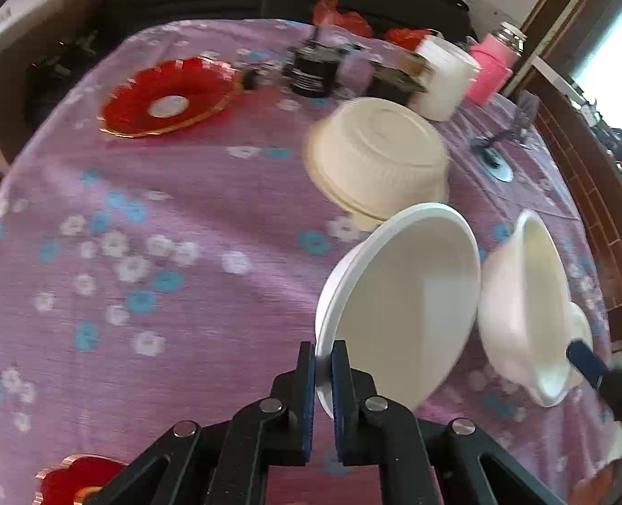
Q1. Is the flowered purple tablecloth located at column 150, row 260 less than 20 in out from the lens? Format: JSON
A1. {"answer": true}

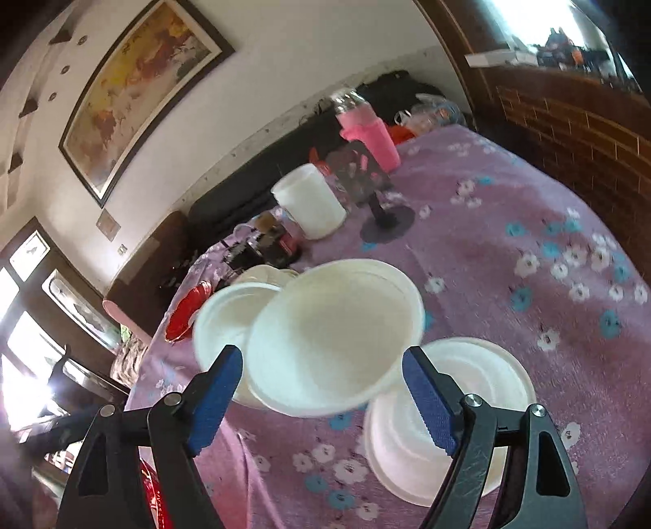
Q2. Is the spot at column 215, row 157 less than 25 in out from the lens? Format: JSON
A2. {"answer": false}

